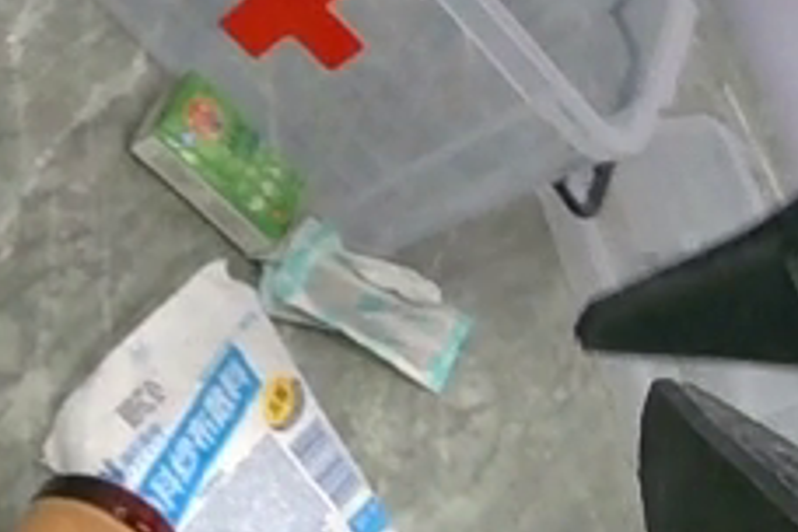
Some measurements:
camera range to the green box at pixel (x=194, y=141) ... 451 mm
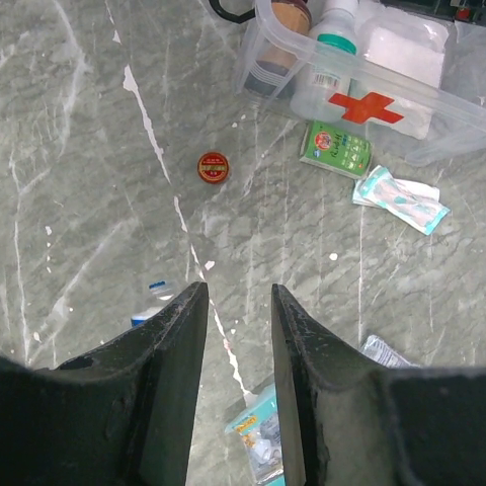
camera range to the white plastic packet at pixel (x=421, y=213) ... 370 mm
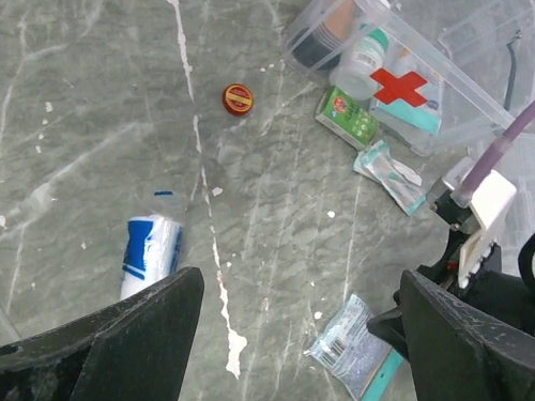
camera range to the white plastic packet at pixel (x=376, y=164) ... 419 mm
